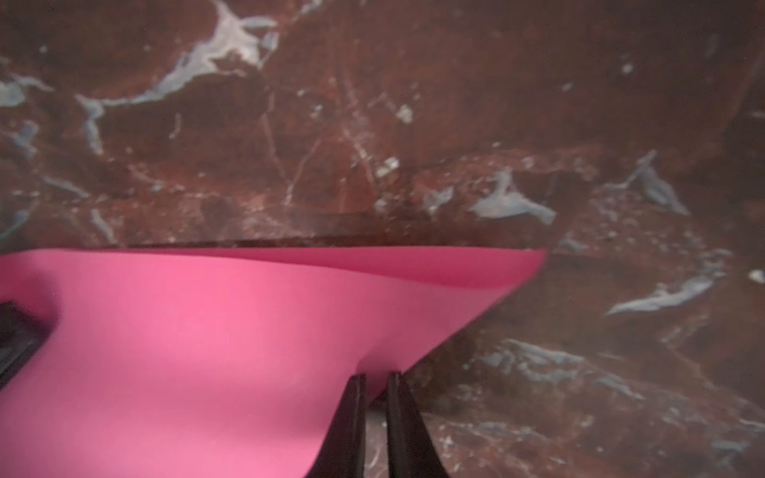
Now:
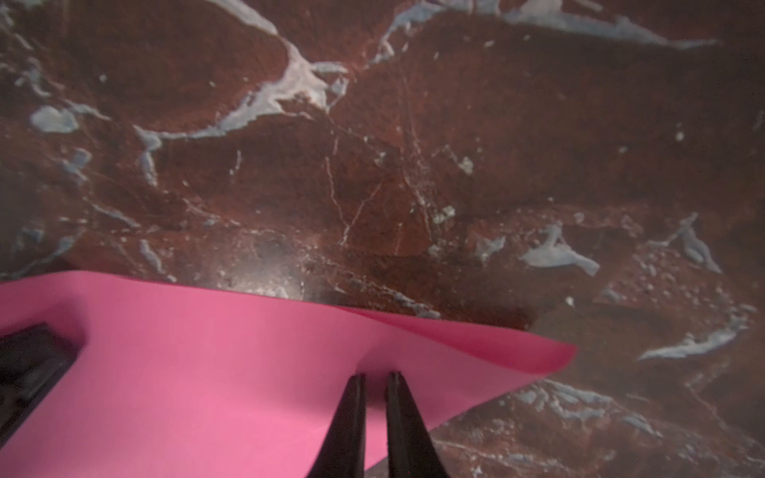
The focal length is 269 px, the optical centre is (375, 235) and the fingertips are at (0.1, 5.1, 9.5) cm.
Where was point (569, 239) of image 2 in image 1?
[520, 186]
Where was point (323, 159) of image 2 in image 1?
[260, 117]
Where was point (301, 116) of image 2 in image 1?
[235, 74]
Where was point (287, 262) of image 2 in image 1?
[234, 225]
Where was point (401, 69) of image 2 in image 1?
[329, 18]
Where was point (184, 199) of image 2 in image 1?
[129, 166]
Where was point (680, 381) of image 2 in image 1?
[655, 337]
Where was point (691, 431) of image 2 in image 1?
[674, 392]
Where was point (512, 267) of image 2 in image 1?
[462, 219]
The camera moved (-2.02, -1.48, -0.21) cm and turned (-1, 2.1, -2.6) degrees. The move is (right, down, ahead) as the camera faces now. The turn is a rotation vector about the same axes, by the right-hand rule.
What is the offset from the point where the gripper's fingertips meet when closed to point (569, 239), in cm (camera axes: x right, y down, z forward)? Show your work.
Match in image 1: (520, 186)
Lens distortion: small
Without the rotation = (520, 186) rotated by (1, -2.1, 2.6) degrees = (510, 188)
Shift in x = 510 - 569 = -59 px
Pixels from centre = 510 - 375 = 135 px
Depth = (focal length * move right - pixels from centre * move ahead) / shift = (269 * (-2.02) - 135 * (-0.21)) / (-59) = (-543.38 - (-28.35)) / (-59) = -515.03 / (-59) = 8.7 cm
Right of the camera = (x - centre x) * depth / focal length = (569 - 375) * 8.7 / 269 = 6.3 cm
Down from the camera = (y - centre y) * depth / focal length = (239 - 235) * 8.7 / 269 = 0.1 cm
Offset = (right, down, depth) - fingertips = (6.3, 0.1, 8.7) - (0.1, 5.1, 9.5) = (6.2, -5.0, -0.8) cm
Is that point where the fingertips would close? no
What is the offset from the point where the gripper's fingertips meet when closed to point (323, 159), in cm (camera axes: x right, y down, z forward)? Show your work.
Match in image 1: (260, 117)
Lens distortion: small
Without the rotation = (260, 117) rotated by (1, -2.1, 2.6) degrees = (253, 104)
Shift in x = 253 - 323 = -70 px
Pixels from centre = 253 - 375 = -122 px
Depth = (focal length * move right - pixels from centre * move ahead) / shift = (269 * (-2.02) - (-122) * (-0.21)) / (-70) = (-543.38 - 25.62) / (-70) = -569 / (-70) = 8.1 cm
Right of the camera: about -1.6 cm
Down from the camera: about -2.1 cm
Offset = (right, down, depth) - fingertips = (-1.6, -2.1, 8.1) - (0.1, 5.1, 9.5) = (-1.7, -7.2, -1.4) cm
Is that point where the fingertips would close? no
